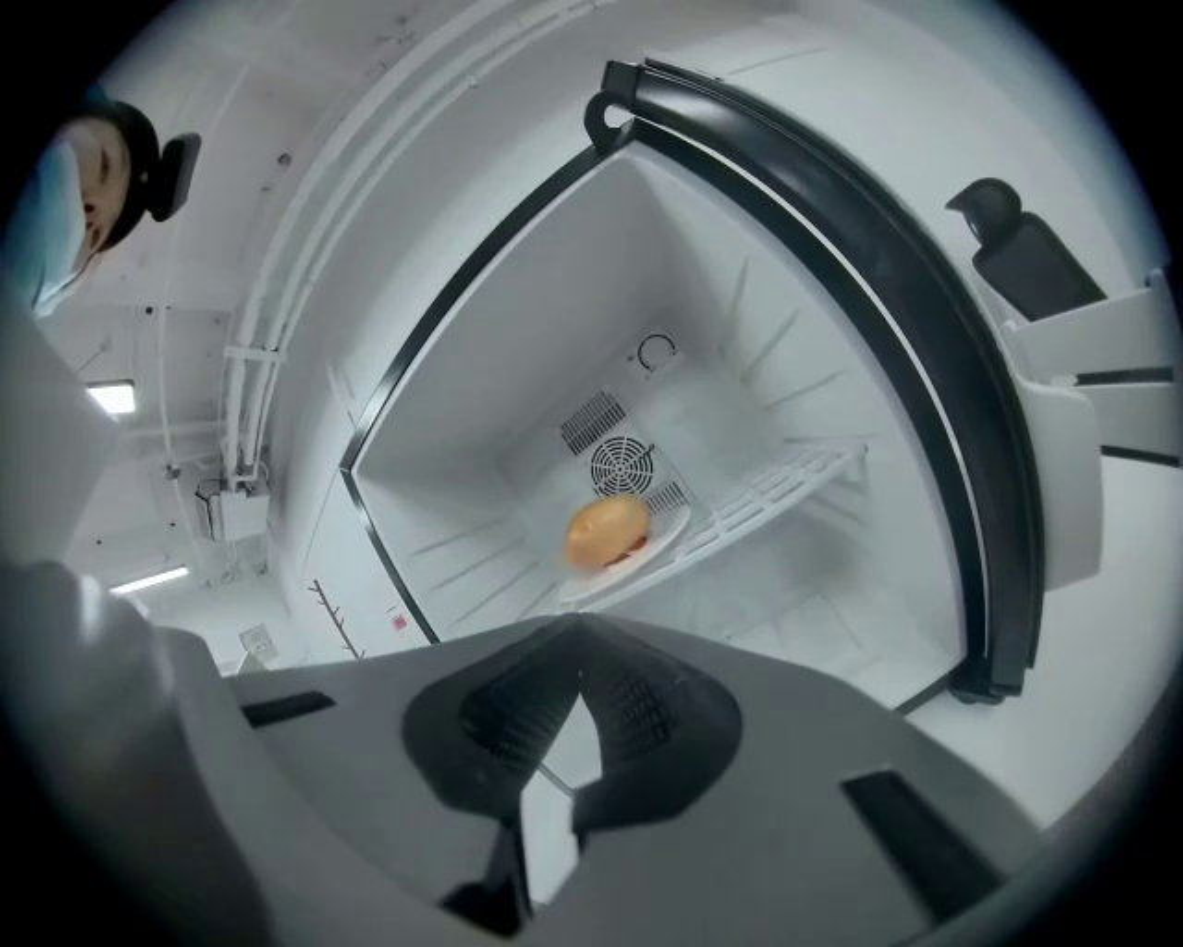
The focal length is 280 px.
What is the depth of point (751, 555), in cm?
31.3
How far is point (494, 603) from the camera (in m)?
0.29
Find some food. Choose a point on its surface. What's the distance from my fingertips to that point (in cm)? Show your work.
Where the fingertips would meet: at (569, 606), depth ≈ 10.7 cm
Food: at (610, 528), depth ≈ 25.2 cm
Forward = object depth − fingertip depth = 25.2 − 10.7 = 14.5 cm
Right of the fingertips ≈ 2.9 cm
Down from the fingertips ≈ -0.5 cm
Straight-line distance = √(forward² + right² + down²) = √(14.5² + 2.9² + (-0.5)²) = 14.8 cm
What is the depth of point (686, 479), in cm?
33.3
